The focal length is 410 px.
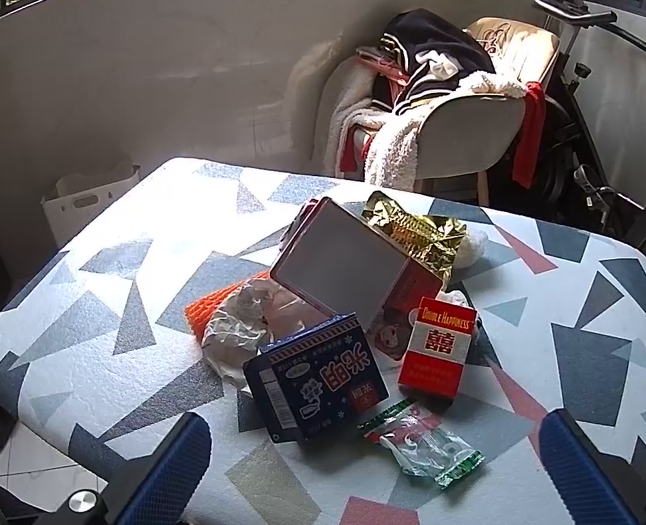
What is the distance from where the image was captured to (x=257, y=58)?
1.203 m

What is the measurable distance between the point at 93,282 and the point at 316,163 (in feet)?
3.341

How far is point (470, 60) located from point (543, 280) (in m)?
0.780

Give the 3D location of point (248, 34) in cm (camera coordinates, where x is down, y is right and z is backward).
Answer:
(-72.6, -25.4, -114.6)

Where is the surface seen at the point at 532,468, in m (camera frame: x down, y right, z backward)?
(0.178, 0.179, -0.288)

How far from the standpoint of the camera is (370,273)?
394mm

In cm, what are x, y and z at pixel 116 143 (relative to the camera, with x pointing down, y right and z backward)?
(-40.7, -70.0, -121.6)

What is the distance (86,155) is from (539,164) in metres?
1.485

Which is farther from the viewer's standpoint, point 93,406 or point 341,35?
point 341,35

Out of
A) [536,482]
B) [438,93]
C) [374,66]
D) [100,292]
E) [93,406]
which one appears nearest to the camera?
[536,482]

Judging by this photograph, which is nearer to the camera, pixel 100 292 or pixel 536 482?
pixel 536 482

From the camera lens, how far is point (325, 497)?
0.939 feet

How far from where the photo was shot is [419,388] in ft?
1.138

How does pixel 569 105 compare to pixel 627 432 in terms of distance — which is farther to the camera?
pixel 569 105

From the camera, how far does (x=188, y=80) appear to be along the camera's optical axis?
117.8 centimetres

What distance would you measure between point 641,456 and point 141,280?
24.42 inches

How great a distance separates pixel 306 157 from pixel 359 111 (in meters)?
0.361

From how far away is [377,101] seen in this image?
46.61 inches

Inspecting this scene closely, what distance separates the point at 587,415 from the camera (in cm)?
32.4

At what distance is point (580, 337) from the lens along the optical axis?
40.9cm

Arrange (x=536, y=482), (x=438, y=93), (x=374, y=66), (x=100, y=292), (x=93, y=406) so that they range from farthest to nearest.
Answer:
(x=374, y=66) → (x=438, y=93) → (x=100, y=292) → (x=93, y=406) → (x=536, y=482)

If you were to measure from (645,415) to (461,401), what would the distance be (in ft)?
0.706

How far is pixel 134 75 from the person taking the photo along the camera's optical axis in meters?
1.107
